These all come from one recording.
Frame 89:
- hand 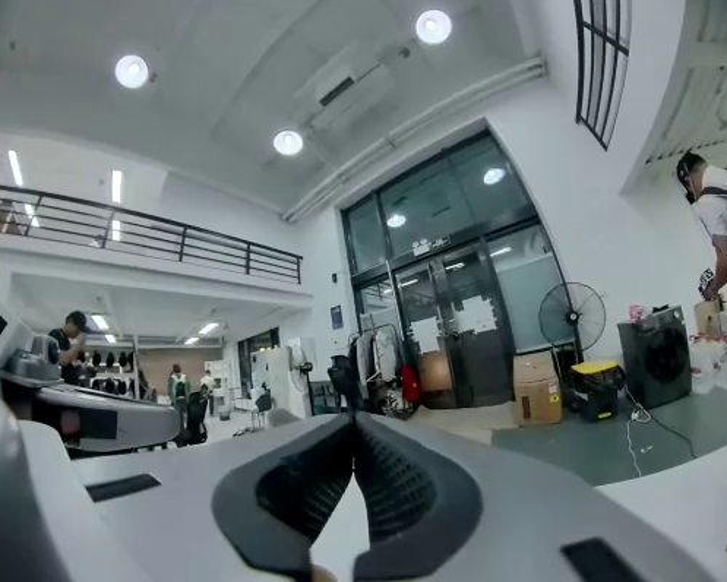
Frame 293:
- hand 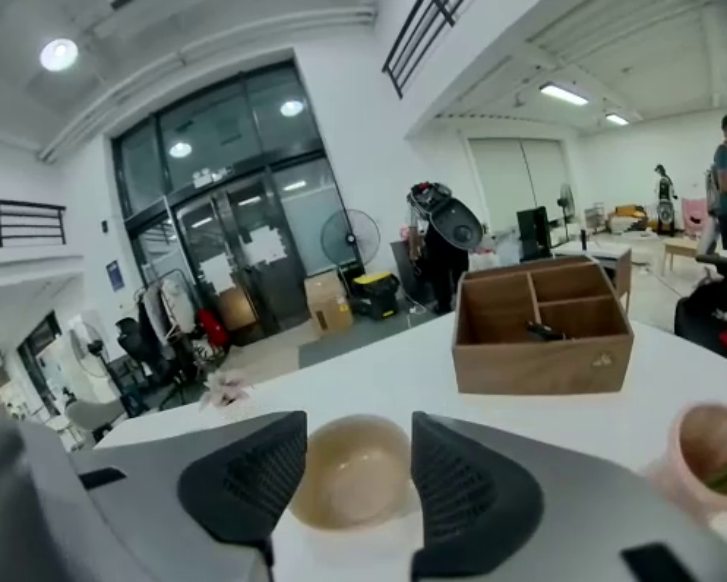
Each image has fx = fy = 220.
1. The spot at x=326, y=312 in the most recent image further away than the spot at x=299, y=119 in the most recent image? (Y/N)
N
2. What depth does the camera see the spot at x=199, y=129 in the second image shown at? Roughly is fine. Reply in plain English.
The camera's distance to the spot at x=199, y=129 in the second image shown comes out to 2.9 m.
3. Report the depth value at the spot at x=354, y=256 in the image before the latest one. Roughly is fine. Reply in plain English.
In camera coordinates, the spot at x=354, y=256 in the image before the latest one has a depth of 5.3 m.
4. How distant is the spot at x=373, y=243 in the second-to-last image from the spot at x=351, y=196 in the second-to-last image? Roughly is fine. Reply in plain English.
The segment joining the spot at x=351, y=196 in the second-to-last image and the spot at x=373, y=243 in the second-to-last image has a length of 1.3 m.
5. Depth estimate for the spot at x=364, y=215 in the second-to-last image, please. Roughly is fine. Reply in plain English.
The camera sees the spot at x=364, y=215 in the second-to-last image at a depth of 5.2 m.
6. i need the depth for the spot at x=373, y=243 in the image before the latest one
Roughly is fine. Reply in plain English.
The distance from the camera to the spot at x=373, y=243 in the image before the latest one is 5.0 m.
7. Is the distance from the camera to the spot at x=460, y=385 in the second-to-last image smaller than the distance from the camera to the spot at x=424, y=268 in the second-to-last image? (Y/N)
Y
